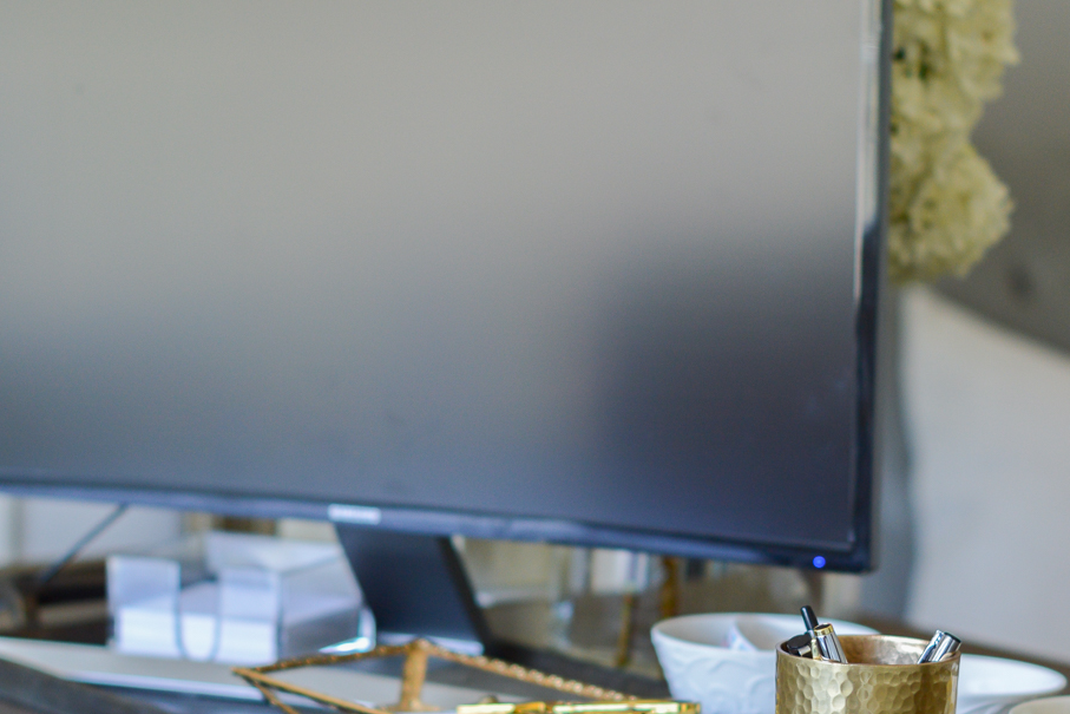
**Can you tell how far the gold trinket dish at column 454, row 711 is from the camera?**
Estimated at 4.5 ft.

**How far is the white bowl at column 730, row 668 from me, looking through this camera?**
The depth is 4.3 ft.

